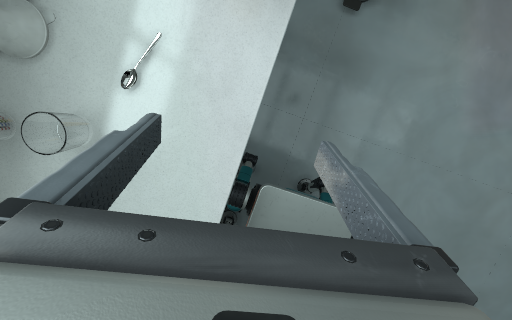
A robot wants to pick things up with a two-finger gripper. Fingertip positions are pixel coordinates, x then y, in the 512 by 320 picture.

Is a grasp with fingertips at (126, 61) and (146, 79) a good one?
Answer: Yes

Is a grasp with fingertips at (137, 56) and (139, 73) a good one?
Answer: No

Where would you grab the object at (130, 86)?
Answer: [[132, 59], [144, 71]]

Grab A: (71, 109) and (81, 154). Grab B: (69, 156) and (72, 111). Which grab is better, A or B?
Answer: B

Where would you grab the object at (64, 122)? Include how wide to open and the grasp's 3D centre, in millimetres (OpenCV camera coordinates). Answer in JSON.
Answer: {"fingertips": [[67, 109], [73, 154]], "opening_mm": 86, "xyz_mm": [-361, -54, 491]}

